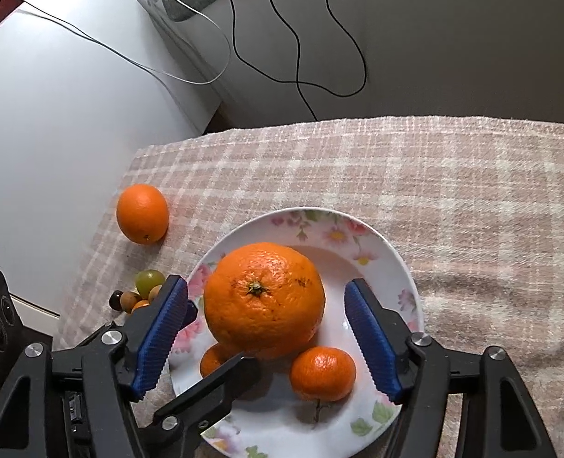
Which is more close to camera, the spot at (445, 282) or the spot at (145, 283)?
The spot at (445, 282).
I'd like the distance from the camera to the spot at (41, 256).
349mm.
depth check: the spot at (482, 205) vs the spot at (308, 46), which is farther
The spot at (308, 46).
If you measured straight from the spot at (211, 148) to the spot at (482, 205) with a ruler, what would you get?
309mm.
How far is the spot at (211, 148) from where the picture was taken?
347mm.
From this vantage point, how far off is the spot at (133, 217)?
278mm.
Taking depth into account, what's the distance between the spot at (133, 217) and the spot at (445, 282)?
295mm.
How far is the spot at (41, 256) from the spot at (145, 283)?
279mm.
